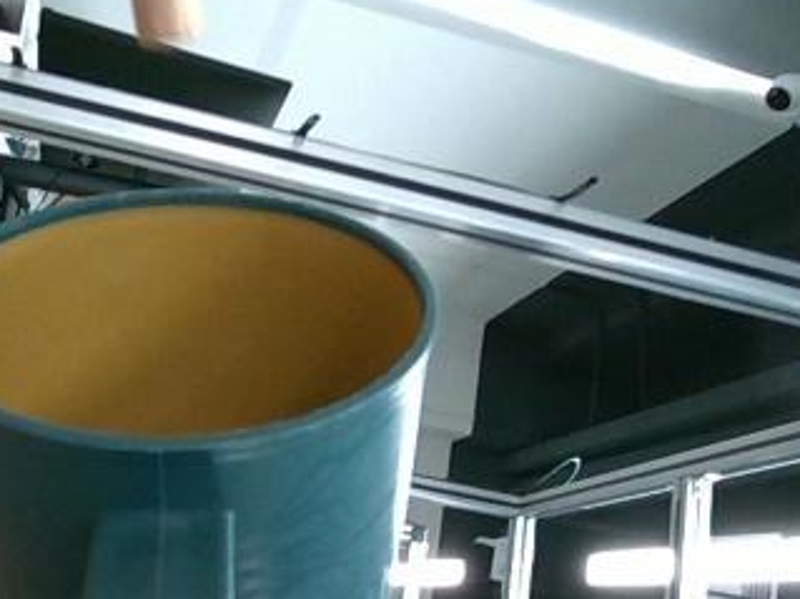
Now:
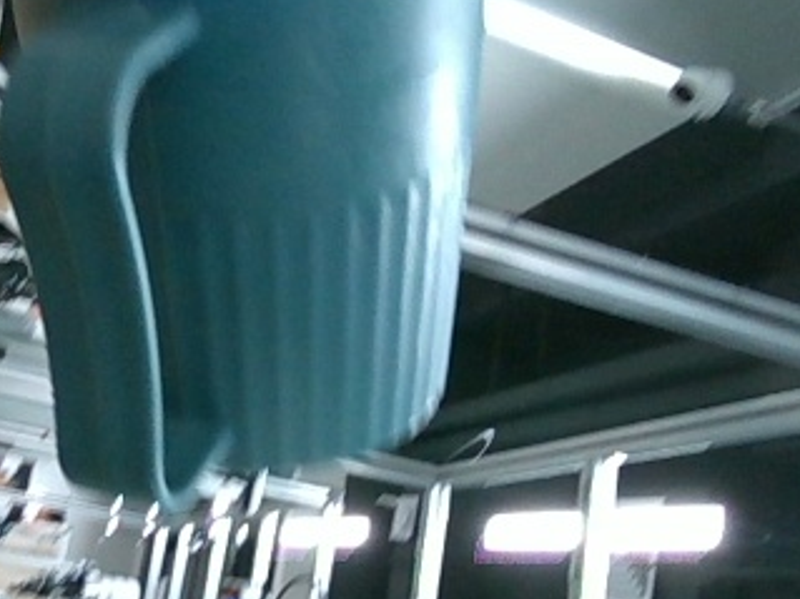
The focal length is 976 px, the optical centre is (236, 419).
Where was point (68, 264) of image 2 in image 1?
moved
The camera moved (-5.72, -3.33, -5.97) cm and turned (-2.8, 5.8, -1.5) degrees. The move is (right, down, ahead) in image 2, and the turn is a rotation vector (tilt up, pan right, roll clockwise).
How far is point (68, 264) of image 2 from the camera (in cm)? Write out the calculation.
Same point in image 1: it moved, so can't triangulate
Estimated depth ≈ 15.8 cm
